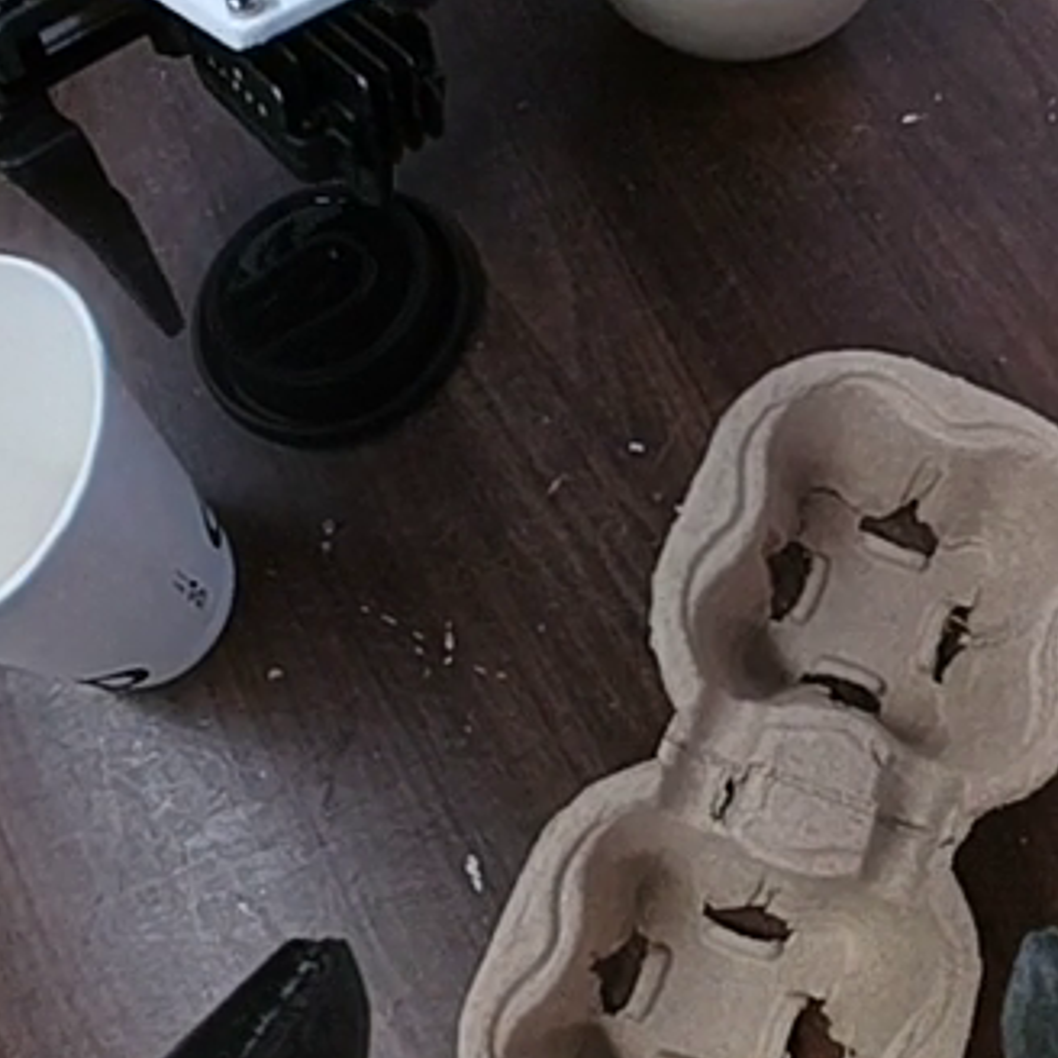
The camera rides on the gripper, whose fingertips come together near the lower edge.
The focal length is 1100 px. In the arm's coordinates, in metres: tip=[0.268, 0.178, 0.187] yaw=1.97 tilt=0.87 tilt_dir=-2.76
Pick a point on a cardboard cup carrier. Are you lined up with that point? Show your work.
Cardboard cup carrier: at (862, 753)
Going straight down, the gripper lands at: (672, 956)
Gap right in the image ≈ 0.042 m
Gap up in the image ≈ 0.044 m
Image right, in the arm's axes = (cos(yaw), sin(yaw)) = (cos(1.97), sin(1.97)) = (-0.389, 0.921)
Image up, in the arm's axes = (-sin(yaw), cos(yaw)) = (-0.921, -0.389)
Move = gap right × image right + gap up × image up = 0.042 × (-0.389, 0.921) + 0.044 × (-0.921, -0.389) = (-0.057, 0.022) m
New position = tip + move = (0.268, 0.178) + (-0.057, 0.022) = (0.211, 0.200) m
Length of the move = √((-0.057)² + 0.022²) = 0.061 m
Lined up (within 0.02 m)? 0.061 ≥ 0.02, so no
